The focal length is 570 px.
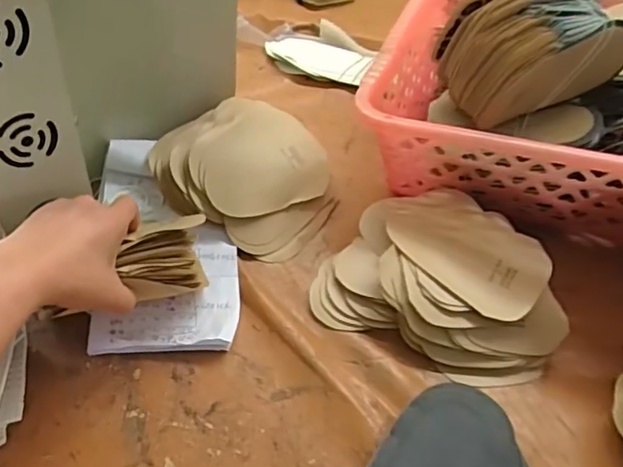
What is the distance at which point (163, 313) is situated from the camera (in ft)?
1.591

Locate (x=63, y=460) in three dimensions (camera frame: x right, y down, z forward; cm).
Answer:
(-18.9, 17.4, 39.9)

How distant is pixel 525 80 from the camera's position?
499mm

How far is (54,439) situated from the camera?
1.339 feet

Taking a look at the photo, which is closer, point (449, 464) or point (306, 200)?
point (449, 464)

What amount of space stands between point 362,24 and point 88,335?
26.85 inches

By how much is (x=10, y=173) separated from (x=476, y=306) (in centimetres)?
39.7

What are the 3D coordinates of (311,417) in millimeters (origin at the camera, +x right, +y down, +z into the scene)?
(-2, 147, 449)

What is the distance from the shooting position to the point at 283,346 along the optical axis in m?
0.486

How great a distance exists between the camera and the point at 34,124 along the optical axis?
0.413 m

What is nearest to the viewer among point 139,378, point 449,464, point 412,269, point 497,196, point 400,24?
point 449,464

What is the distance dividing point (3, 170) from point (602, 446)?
1.692ft

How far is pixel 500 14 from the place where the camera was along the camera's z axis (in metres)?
0.500

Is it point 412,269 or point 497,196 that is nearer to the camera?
point 412,269

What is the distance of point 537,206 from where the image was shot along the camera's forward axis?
1.859ft

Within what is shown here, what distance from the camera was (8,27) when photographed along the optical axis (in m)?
0.355

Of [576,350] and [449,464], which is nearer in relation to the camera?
[449,464]

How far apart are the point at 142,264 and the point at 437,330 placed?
0.814 feet

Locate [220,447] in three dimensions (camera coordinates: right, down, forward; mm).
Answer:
(-70, 166, 424)

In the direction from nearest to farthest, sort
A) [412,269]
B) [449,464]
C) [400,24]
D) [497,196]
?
1. [449,464]
2. [412,269]
3. [497,196]
4. [400,24]

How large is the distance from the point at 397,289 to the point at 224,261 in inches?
6.19

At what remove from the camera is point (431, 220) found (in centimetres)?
54.5

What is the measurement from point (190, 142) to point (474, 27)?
26.2cm
